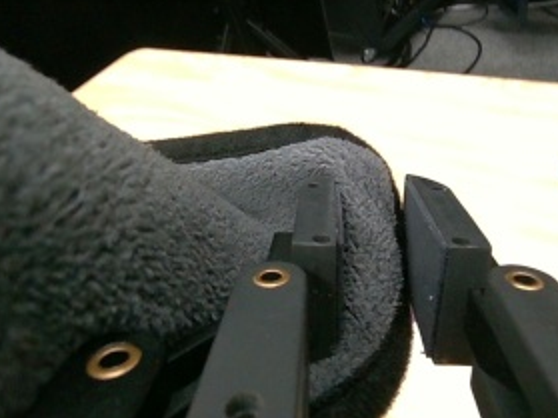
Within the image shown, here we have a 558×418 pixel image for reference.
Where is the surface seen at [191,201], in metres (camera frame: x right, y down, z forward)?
(-0.015, -0.001, 0.079)

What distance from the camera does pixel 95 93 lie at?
0.524m

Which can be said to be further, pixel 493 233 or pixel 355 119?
pixel 355 119

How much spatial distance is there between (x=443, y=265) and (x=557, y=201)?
19.7cm

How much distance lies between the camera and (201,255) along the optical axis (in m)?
0.077

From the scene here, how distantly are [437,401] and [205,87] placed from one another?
1.202 feet

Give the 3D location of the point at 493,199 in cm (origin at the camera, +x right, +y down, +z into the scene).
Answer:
(12.5, -0.6, 24.0)

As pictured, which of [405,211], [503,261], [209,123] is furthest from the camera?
[209,123]

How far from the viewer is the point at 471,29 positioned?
1.541 metres

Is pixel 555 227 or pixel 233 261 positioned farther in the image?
pixel 555 227

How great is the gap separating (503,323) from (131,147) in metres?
0.064

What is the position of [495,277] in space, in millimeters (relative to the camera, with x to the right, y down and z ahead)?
(36, 11, 68)

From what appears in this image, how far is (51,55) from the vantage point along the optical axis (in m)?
1.118

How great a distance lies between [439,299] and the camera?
0.075m

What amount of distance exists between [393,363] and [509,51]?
1594 millimetres

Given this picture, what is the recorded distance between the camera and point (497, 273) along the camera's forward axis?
0.226ft

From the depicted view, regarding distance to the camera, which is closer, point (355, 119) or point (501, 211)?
point (501, 211)

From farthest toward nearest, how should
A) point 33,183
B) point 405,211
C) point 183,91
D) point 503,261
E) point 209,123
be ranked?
point 183,91
point 209,123
point 503,261
point 405,211
point 33,183

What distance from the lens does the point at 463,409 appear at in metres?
0.175

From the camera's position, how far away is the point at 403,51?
1561 millimetres

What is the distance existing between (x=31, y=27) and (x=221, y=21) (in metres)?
0.567

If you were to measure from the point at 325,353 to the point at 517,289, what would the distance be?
0.037 m

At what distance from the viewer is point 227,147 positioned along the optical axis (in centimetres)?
13.4
